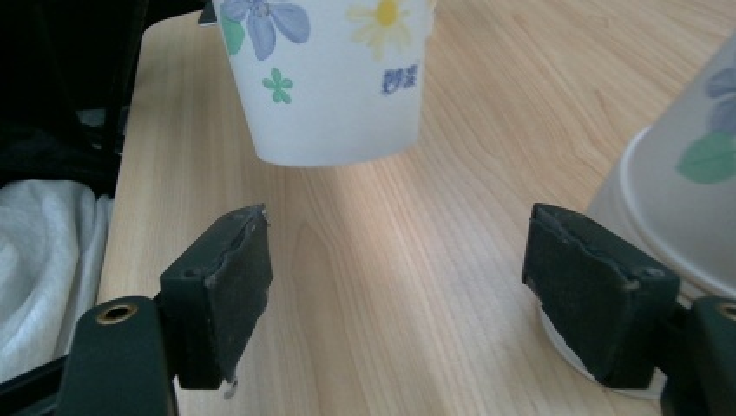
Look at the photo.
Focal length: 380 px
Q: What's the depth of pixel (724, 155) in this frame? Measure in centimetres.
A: 8 centimetres.
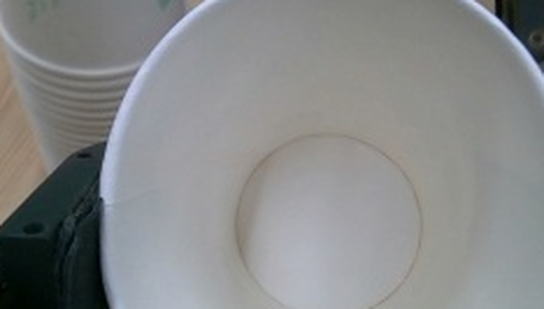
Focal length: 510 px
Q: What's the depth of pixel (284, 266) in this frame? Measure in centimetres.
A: 12 centimetres.
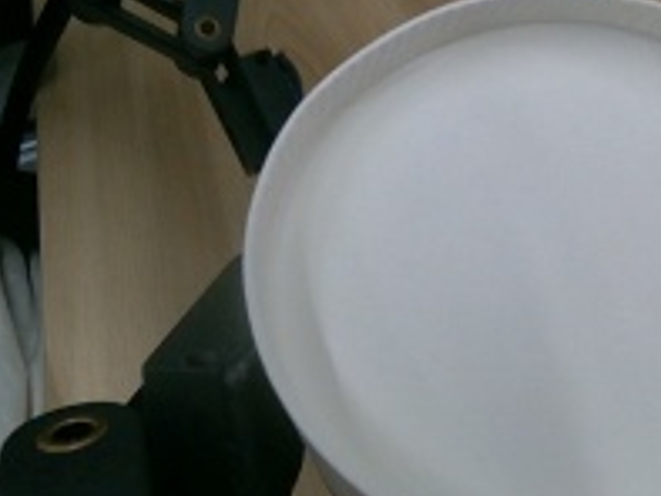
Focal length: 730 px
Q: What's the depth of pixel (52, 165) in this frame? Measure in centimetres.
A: 38 centimetres.
